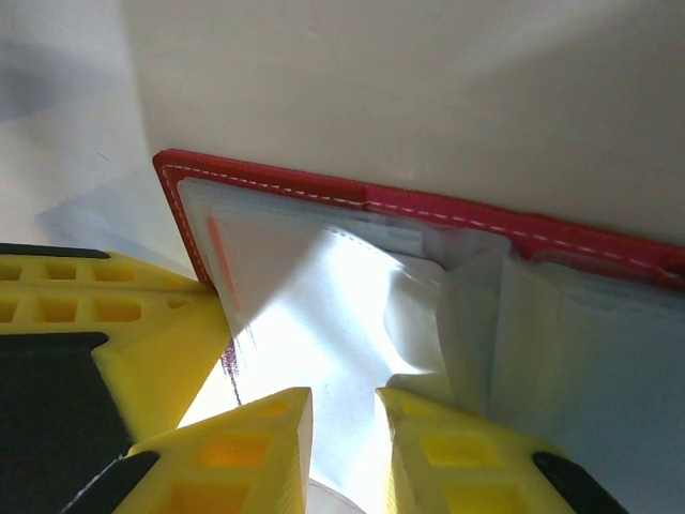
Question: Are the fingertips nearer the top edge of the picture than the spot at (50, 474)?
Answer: Yes

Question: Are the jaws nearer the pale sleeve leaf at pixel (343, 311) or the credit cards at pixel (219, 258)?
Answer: The pale sleeve leaf

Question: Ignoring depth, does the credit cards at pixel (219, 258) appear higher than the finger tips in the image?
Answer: Yes

